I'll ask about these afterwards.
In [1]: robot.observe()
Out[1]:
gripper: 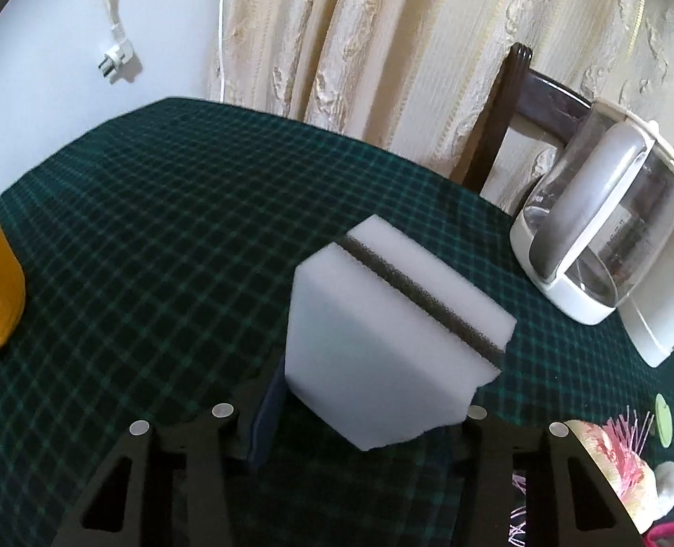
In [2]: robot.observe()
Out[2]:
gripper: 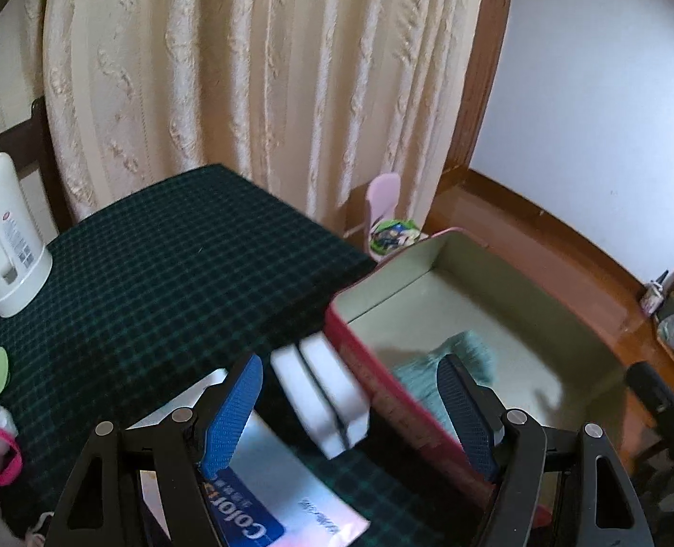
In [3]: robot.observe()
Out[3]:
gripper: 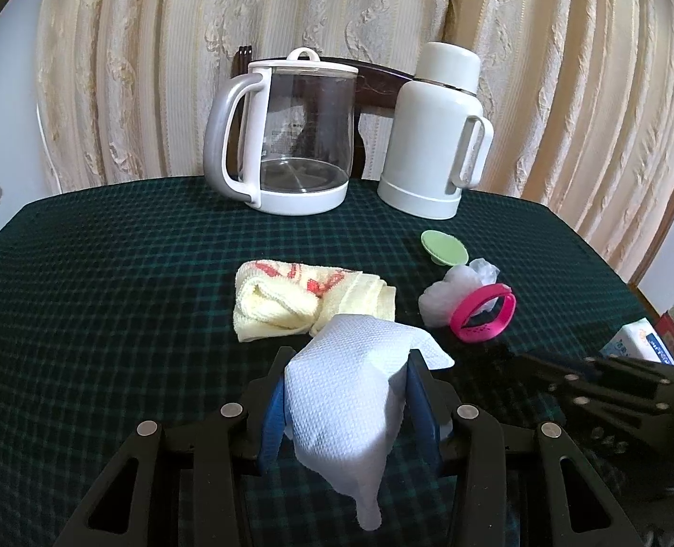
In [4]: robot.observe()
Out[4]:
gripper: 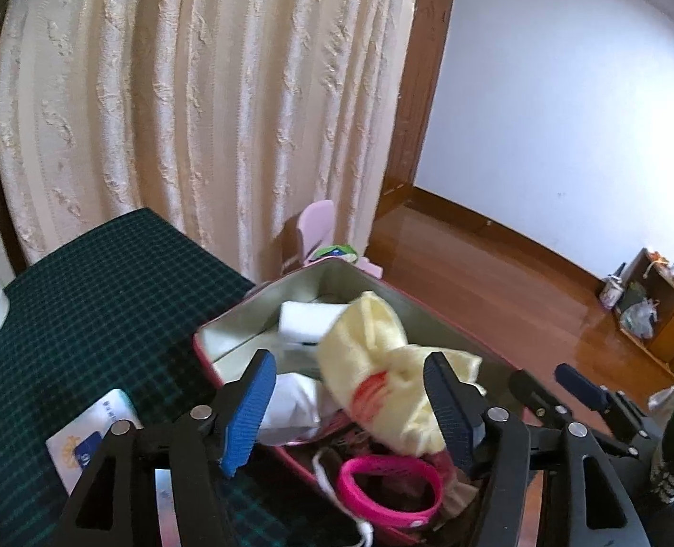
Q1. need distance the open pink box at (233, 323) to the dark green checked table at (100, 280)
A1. 24.6 cm

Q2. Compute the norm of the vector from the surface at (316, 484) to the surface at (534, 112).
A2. 243.4 cm

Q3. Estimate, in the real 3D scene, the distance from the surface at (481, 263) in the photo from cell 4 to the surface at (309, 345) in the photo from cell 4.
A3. 198.1 cm

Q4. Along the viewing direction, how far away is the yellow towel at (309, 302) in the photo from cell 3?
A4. 19.7 cm

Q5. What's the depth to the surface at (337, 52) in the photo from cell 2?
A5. 61.5 cm

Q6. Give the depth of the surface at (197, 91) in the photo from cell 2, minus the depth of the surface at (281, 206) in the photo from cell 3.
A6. 12.4 cm

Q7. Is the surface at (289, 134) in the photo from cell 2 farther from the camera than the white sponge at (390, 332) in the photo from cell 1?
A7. yes

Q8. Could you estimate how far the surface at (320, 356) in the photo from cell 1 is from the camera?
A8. 8.3 cm

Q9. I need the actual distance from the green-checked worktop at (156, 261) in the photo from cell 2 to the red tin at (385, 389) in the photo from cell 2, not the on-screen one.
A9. 27.3 cm

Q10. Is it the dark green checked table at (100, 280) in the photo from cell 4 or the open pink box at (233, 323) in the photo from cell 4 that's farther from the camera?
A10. the dark green checked table

